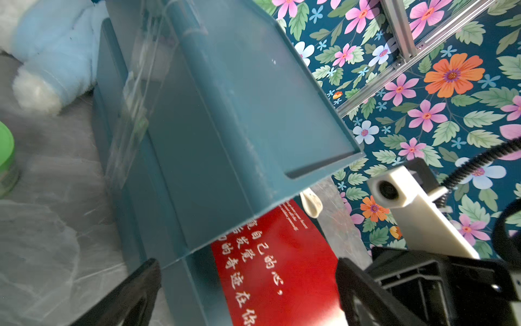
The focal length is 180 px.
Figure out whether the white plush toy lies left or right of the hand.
I'm going with left.

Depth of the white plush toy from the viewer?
It's 0.199 meters away.

